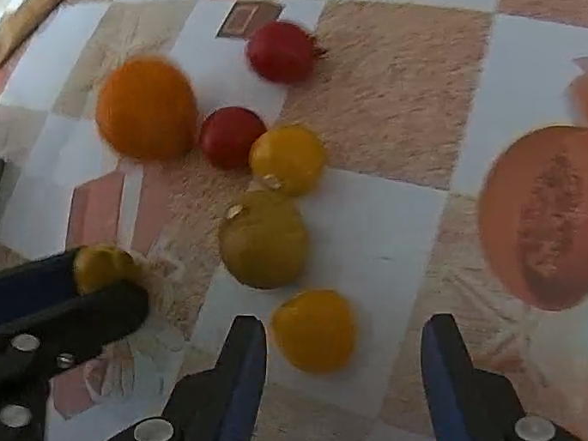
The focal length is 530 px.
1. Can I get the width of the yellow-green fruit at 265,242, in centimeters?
Looks like 2.4 centimeters.
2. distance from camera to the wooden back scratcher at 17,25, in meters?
Around 0.264 meters.
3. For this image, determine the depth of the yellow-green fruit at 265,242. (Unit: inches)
Around 5.4 inches.
